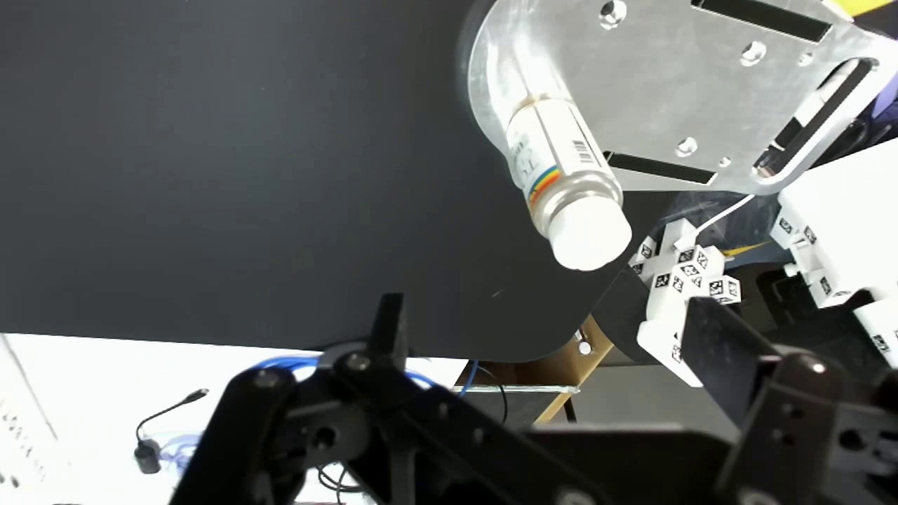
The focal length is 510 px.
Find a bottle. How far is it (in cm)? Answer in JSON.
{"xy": [563, 176], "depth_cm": 27.1}
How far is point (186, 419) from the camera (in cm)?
63.8
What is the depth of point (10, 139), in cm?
32.2
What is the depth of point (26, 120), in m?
0.315
